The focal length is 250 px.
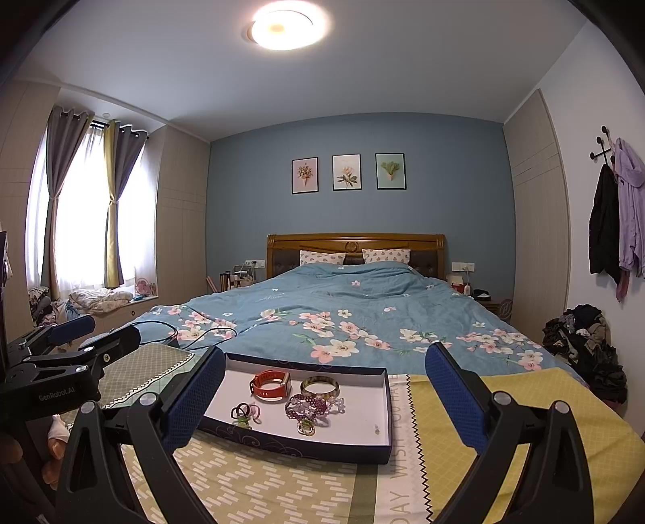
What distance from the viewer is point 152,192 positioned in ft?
6.727

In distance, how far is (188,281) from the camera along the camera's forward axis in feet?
8.587

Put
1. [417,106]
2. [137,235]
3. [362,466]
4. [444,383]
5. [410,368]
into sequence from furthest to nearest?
[137,235]
[417,106]
[410,368]
[362,466]
[444,383]

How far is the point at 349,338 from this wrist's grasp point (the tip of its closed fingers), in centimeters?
66.0

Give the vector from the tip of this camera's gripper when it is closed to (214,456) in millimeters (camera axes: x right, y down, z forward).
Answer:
(-127, 167, 81)

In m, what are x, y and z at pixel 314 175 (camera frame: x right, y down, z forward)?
(-0.103, -1.105, 2.473)

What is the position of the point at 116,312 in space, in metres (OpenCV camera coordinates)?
(-1.860, 0.296, 1.625)

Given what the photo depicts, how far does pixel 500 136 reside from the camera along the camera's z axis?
188.6 cm

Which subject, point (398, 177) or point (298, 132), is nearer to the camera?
point (398, 177)

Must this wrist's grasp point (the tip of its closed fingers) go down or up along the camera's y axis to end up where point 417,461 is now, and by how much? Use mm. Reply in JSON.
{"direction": "down", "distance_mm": 167}

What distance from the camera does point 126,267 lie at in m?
2.055

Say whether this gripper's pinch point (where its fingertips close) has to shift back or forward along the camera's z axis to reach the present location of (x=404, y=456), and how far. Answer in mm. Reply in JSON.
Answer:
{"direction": "forward", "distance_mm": 88}

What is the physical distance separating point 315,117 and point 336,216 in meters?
1.219

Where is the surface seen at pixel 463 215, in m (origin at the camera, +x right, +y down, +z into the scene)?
(1.403, -0.639, 2.147)

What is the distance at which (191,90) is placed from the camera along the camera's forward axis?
151.0cm

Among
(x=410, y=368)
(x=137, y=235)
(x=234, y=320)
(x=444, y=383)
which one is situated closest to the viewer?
(x=444, y=383)

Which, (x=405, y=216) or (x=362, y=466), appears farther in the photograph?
(x=405, y=216)

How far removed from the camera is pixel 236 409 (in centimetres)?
30.8

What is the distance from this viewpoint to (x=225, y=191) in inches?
109.04

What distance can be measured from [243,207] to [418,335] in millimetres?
2495

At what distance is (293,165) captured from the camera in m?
2.517

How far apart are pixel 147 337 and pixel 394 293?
149.7cm

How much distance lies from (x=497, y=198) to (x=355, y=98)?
5.811 ft

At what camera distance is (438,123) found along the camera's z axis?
207.0 centimetres

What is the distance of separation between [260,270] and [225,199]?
1.020 meters

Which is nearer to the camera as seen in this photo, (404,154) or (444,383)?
(444,383)

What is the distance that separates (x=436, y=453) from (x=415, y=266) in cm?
210.4
